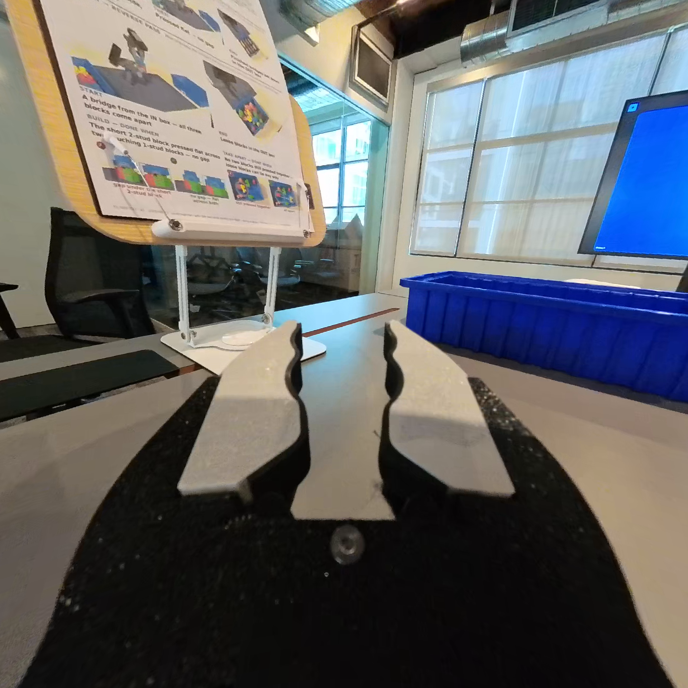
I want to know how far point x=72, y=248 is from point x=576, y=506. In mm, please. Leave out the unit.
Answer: 1795
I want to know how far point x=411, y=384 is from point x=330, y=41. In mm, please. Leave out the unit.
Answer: 4070
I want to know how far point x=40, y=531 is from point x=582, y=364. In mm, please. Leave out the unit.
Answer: 545
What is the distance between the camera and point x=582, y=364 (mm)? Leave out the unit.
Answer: 388
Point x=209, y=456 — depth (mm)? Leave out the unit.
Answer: 68
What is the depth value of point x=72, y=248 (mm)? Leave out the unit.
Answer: 1271
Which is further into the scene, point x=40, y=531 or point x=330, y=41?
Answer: point x=330, y=41
